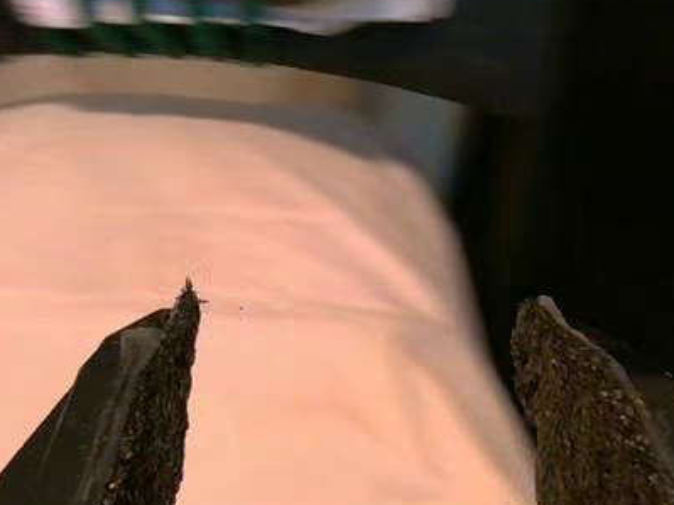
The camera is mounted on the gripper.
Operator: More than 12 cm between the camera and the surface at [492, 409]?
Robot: yes
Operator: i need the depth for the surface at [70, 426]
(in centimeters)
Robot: 7.5
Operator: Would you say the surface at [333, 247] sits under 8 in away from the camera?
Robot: no
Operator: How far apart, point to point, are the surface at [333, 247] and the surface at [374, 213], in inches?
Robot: 2.1
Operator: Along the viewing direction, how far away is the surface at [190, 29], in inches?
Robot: 15.0
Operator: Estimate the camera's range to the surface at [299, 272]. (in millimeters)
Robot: 326
